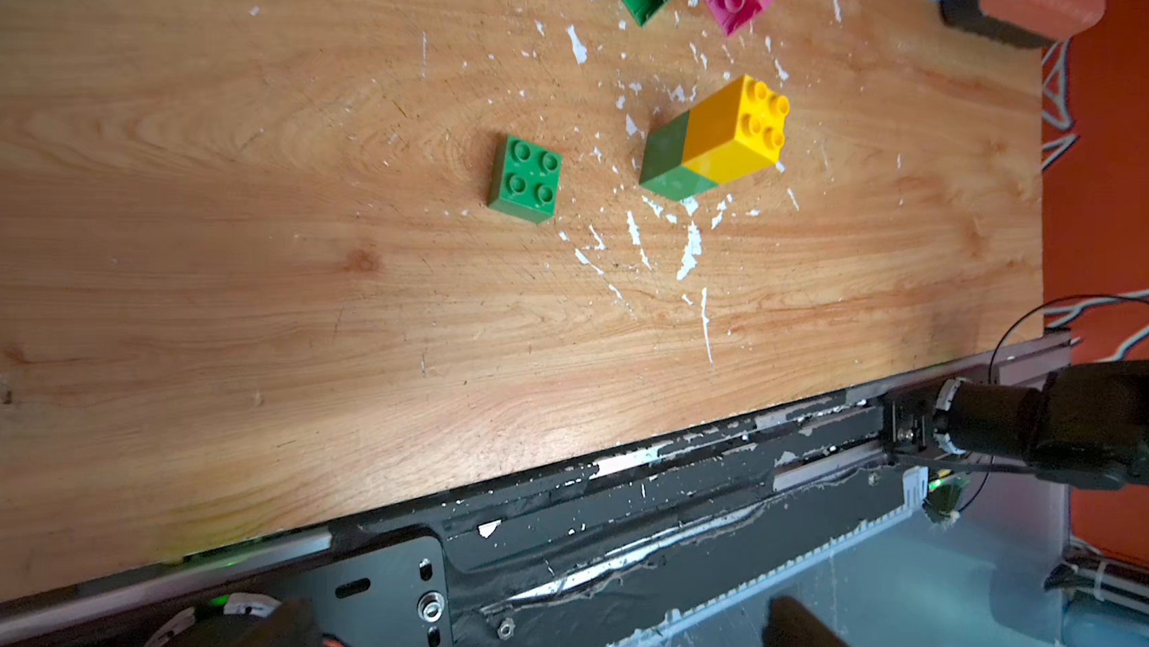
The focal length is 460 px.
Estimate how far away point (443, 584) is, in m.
0.238
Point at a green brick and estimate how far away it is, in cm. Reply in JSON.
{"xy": [527, 168], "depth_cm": 23.7}
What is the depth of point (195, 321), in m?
0.195
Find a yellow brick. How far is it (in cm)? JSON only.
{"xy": [736, 123], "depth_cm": 22.4}
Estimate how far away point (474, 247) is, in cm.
24.5
